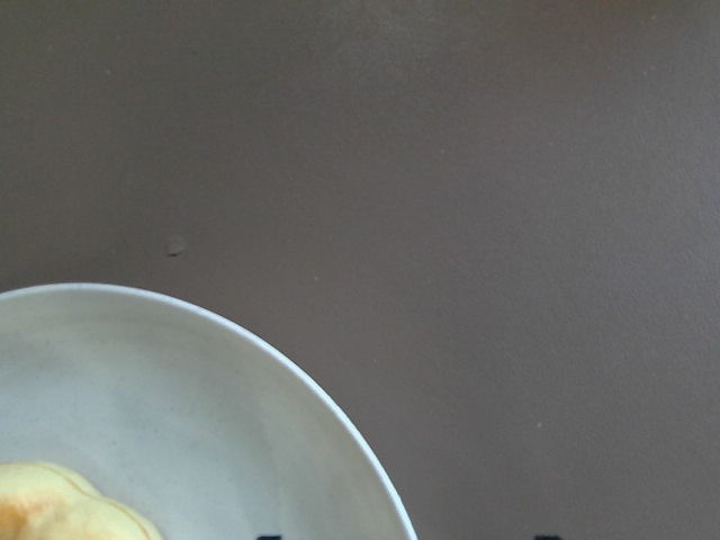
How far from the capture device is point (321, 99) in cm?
16.9

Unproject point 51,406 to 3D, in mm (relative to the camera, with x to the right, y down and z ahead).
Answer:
(-95, 43, 160)

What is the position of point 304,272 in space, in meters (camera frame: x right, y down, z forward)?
(-0.018, 0.001, 0.166)

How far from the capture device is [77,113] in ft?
0.589

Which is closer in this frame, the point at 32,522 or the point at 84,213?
the point at 32,522

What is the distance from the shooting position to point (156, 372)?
15.5 cm

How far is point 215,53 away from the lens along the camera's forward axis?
17.5cm

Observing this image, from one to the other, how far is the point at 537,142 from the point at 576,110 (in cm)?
1.5

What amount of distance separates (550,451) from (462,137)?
3.87 inches

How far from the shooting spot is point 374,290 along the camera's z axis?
0.163 m

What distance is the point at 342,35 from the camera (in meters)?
0.170

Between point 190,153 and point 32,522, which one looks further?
point 190,153

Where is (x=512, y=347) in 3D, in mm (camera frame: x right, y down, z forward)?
(45, 24, 157)

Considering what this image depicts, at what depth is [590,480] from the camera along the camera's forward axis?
15.1 centimetres

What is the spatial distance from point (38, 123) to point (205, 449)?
127 mm

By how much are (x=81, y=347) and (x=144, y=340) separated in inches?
0.80

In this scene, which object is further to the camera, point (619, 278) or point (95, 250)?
point (95, 250)

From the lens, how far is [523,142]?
0.160 meters

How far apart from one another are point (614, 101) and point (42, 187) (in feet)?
0.622

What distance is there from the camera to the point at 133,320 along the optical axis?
0.151 m

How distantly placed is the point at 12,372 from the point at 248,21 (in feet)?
0.440
